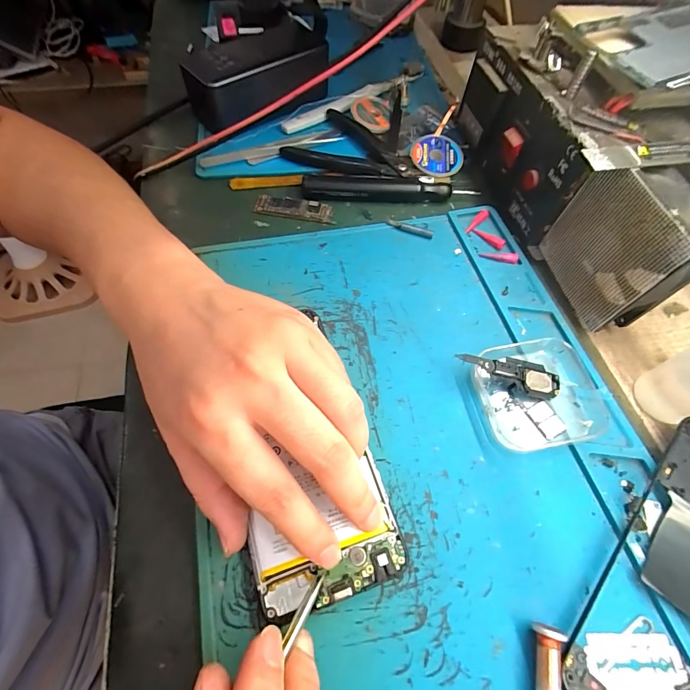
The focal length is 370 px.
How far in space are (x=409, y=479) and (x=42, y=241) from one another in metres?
0.275

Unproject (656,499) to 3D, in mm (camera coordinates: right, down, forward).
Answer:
(167, 83, 198)

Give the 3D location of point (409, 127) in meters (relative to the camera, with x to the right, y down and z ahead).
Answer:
(0.062, -0.207, 0.349)

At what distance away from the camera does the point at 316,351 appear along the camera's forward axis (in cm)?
16.7

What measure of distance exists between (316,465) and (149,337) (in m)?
0.097

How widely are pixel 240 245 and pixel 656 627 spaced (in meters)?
0.321

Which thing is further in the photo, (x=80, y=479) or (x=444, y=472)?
(x=80, y=479)

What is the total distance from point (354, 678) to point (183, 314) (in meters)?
0.178

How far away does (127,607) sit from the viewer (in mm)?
169

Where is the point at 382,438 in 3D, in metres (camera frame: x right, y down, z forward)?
(0.021, 0.054, 0.211)

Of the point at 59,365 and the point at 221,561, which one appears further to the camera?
the point at 59,365

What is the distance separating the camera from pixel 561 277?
261 mm

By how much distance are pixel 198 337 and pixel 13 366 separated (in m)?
1.229

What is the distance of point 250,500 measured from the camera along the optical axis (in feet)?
0.482

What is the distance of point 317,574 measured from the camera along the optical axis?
0.563 ft

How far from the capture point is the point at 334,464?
0.149 metres

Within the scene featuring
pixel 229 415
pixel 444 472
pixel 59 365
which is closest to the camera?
pixel 229 415

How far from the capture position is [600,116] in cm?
21.9

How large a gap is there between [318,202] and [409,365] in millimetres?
158

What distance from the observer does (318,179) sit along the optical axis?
0.977 feet

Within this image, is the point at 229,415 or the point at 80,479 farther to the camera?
the point at 80,479

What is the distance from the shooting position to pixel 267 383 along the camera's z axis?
0.149 m

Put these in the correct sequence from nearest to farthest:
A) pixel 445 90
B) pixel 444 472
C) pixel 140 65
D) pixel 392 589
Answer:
pixel 392 589 → pixel 444 472 → pixel 445 90 → pixel 140 65
